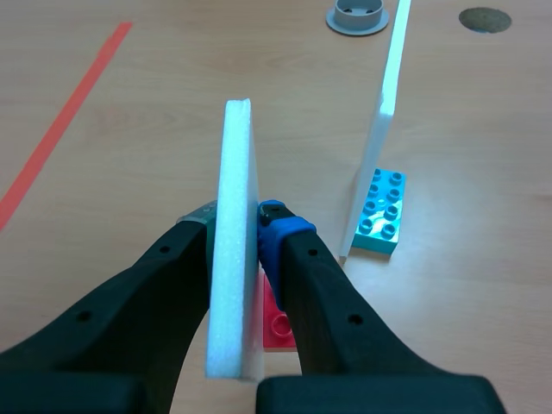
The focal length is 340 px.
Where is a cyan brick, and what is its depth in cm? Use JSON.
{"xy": [379, 224], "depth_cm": 25.0}
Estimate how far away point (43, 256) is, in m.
0.283
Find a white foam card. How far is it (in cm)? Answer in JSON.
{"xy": [231, 285], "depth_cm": 8.1}
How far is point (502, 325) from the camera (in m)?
0.226
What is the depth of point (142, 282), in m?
0.075
